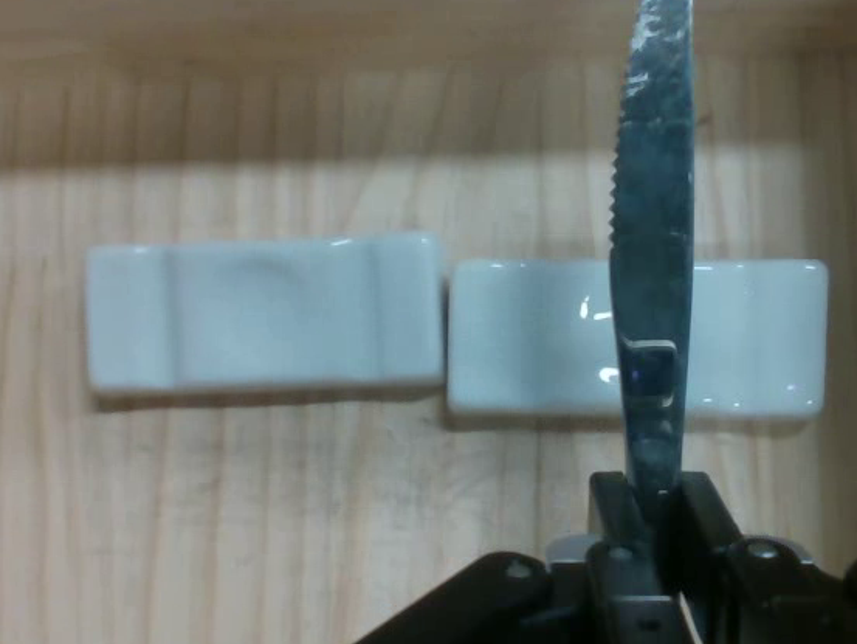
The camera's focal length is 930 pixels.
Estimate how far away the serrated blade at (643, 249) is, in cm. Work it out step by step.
True size: about 1.4 cm
Endpoints: (613, 248), (692, 251)
Size in the image = sqrt((692 - 613)^2 + (251 - 248)^2) = 79 px
Depth = focal length * true size / size in the image = 930 * 1.4 / 79 = 16.5 cm
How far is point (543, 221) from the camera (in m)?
0.294
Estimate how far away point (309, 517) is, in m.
0.285
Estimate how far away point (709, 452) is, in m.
0.279
